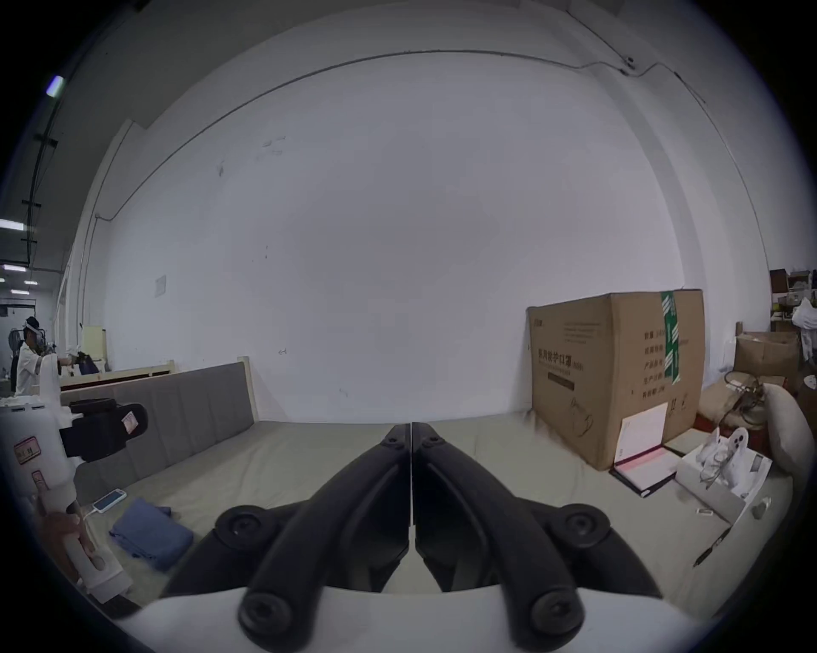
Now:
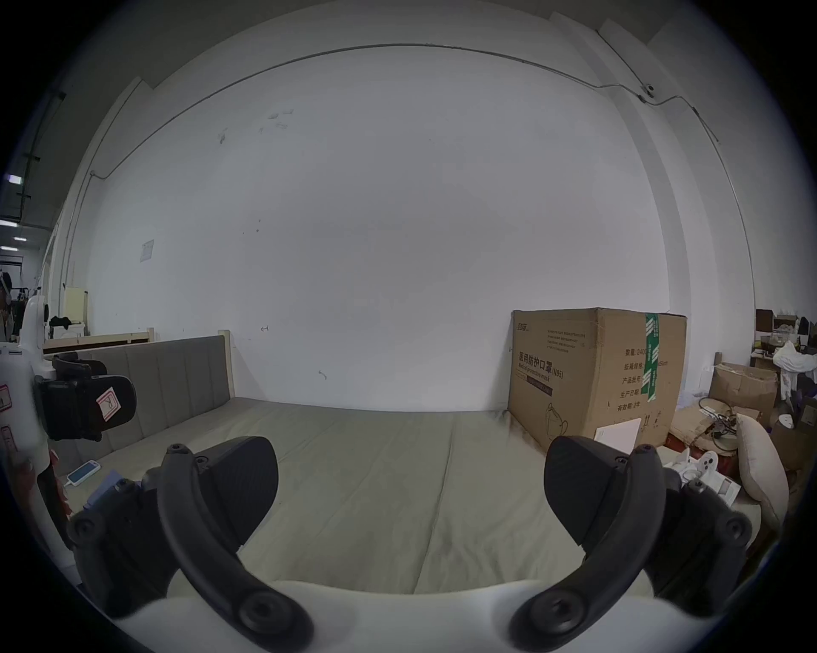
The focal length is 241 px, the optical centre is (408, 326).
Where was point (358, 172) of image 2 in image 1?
[357, 189]
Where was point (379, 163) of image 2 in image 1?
[375, 178]
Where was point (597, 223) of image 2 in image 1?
[600, 208]
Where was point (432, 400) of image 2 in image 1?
[454, 407]
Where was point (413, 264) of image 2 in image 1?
[421, 273]
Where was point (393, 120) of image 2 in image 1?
[384, 132]
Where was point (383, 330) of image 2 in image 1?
[399, 341]
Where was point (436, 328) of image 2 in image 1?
[451, 334]
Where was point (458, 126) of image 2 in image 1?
[448, 130]
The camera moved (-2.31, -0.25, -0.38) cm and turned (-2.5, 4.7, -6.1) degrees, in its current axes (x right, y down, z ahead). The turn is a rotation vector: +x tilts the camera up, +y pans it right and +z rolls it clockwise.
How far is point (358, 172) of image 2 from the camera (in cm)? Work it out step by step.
Match in image 1: (357, 189)
Lens distortion: too large to triangulate
Estimated depth: about 109.7 cm
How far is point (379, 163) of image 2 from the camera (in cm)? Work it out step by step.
Match in image 1: (375, 178)
Lens distortion: too large to triangulate
Estimated depth: about 109.4 cm
